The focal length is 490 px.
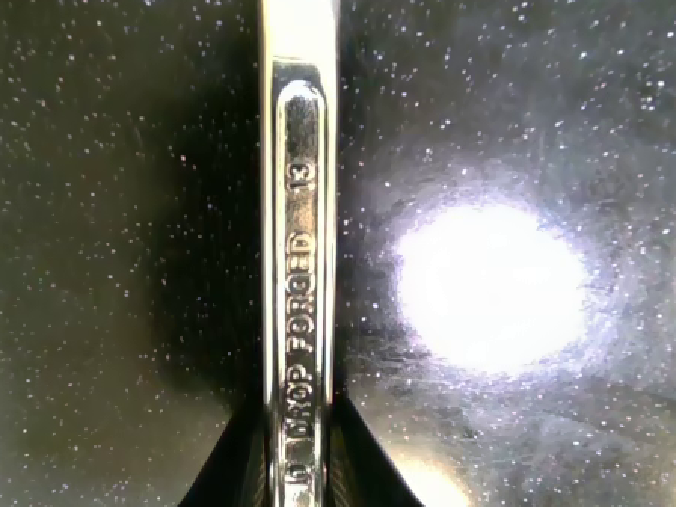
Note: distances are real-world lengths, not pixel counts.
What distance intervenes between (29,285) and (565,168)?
9.8cm

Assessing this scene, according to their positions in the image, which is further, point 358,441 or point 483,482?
point 483,482

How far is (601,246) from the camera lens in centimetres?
9.4

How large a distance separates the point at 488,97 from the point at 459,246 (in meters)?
0.026

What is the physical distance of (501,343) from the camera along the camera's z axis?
3.84 inches

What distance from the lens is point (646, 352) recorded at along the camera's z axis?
10.1 cm

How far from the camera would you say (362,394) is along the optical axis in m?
0.098

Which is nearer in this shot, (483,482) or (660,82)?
(660,82)

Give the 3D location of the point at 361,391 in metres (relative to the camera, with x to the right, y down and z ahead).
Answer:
(0.004, 0.027, 0.098)

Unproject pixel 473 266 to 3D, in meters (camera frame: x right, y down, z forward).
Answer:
(0.024, 0.002, 0.092)

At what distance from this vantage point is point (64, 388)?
0.090 metres

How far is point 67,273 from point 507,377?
8.6cm

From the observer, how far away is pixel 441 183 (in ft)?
0.286

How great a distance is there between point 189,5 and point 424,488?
10.3cm

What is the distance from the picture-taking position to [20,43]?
72mm

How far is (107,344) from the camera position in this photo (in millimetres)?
89
